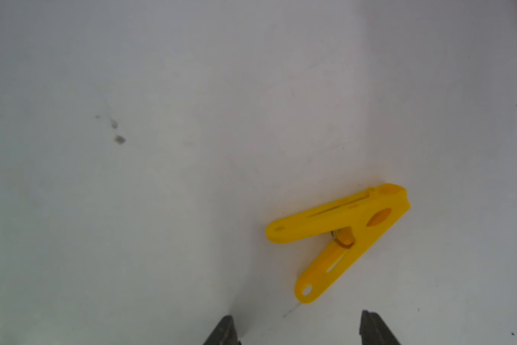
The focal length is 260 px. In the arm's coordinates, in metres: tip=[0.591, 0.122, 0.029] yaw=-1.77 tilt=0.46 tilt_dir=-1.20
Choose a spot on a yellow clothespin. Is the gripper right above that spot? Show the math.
Yellow clothespin: pixel (363, 214)
Going straight down, the gripper lands at: (278, 300)
Gap right in the picture ≈ 0.034 m
Gap up in the picture ≈ 0.033 m
Picture right, in the arm's axes = (cos(yaw), sin(yaw)) = (cos(-1.77), sin(-1.77)) = (-0.198, -0.980)
Picture up, in the arm's axes = (-sin(yaw), cos(yaw)) = (0.980, -0.198)
Move = gap right * picture right + gap up * picture up = 0.034 * (-0.198, -0.980) + 0.033 * (0.980, -0.198) = (0.026, -0.040) m
Target = tip + move = (0.591, 0.122) + (0.026, -0.040) = (0.617, 0.082) m
Distance to move = sqrt(0.026^2 + (-0.040)^2) = 0.048 m
Lined up (within 0.02 m)? 0.048 >= 0.02, so no
